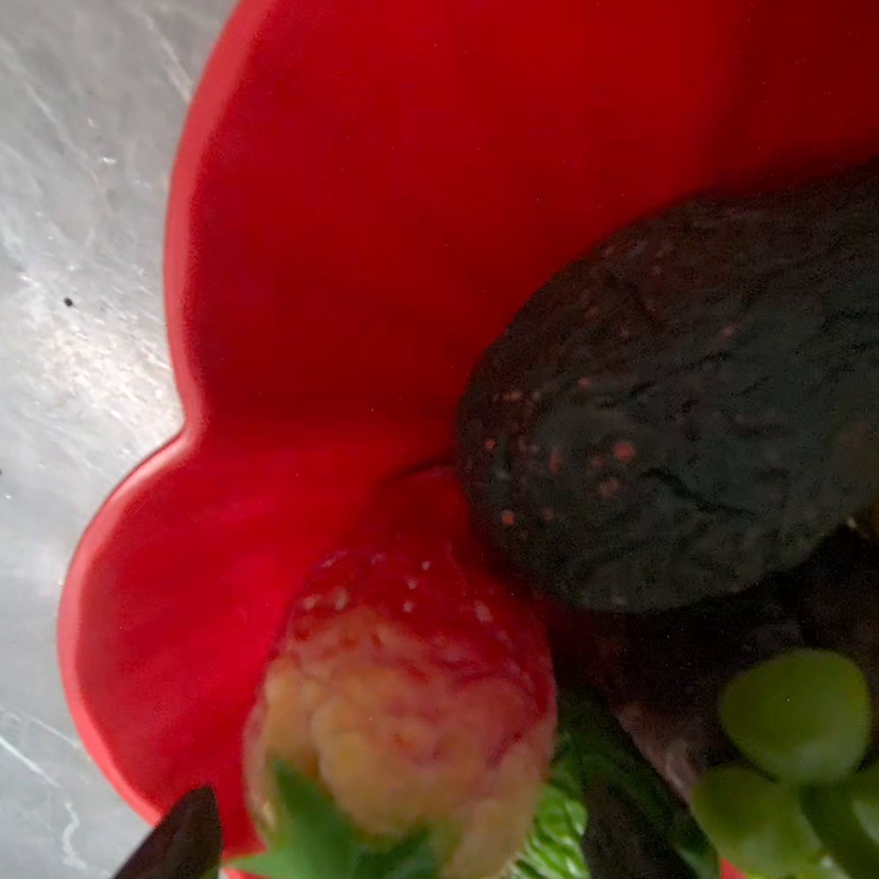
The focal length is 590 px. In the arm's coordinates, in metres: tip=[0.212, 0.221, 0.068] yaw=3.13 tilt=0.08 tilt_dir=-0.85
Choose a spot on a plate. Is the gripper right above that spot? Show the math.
Plate: pixel (339, 243)
Going straight down, the gripper lands at: (401, 592)
Offset right in the picture ≈ -0.009 m
Offset up in the picture ≈ 0.080 m
Picture right, in the arm's axes = (cos(yaw), sin(yaw)) = (cos(3.13), sin(3.13)) = (-1.000, 0.012)
Picture up, in the arm's axes = (-sin(yaw), cos(yaw)) = (-0.012, -1.000)
Move = offset right · picture right + offset up · picture up = -0.009 · (-1.000, 0.012) + 0.080 · (-0.012, -1.000) = (0.008, -0.080) m
New position = tip + move = (0.212, 0.221) + (0.008, -0.080) = (0.220, 0.141) m
Length of the move = √(0.008² + (-0.080)²) = 0.080 m
Lined up (within 0.02 m)? 0.080 ≥ 0.02, so no
